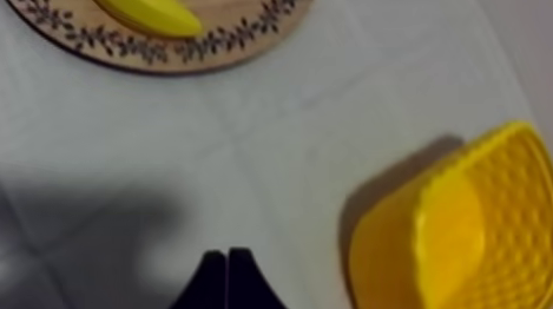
Looking at this photo, what's the depth of the wooden board at (189, 46)?
(A) 147.5 centimetres
(B) 310.7 centimetres
(C) 70.0 centimetres
(D) 33.2 centimetres
D
What is the depth value of point (535, 211)?
(A) 41.0 centimetres
(B) 5.3 centimetres
(C) 20.8 centimetres
(D) 10.5 centimetres
A
How far is point (231, 24) from where the picture was taken?
(A) 18.7 centimetres
(B) 35.3 centimetres
B
Depth reading at the yellow basket at (460, 251)?
(A) 44.4 centimetres
(B) 21.3 centimetres
(C) 92.5 centimetres
A
What's the z-distance of point (163, 260) from the camera?
(A) 20.8 centimetres
(B) 46.5 centimetres
(C) 31.1 centimetres
C
Tell me how far into the scene point (369, 61) sits, measured from the camera.
(A) 42.8 centimetres
(B) 205.4 centimetres
(C) 450.2 centimetres
(D) 93.7 centimetres
A
Along the viewing direction, how far away is point (142, 65)?
(A) 31.2 centimetres
(B) 21.8 centimetres
A
